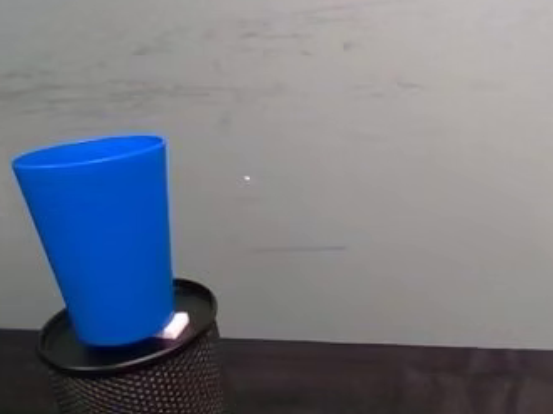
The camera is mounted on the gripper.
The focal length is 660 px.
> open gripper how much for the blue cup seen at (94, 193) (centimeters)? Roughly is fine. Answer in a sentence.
For the blue cup seen at (94, 193), the width is 5 cm.
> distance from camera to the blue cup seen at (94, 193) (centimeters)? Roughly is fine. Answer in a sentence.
The z-distance from the camera to the blue cup seen at (94, 193) is 25 cm.
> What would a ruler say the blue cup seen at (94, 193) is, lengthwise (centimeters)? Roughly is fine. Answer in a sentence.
From one end to the other, the blue cup seen at (94, 193) is roughly 9 cm.
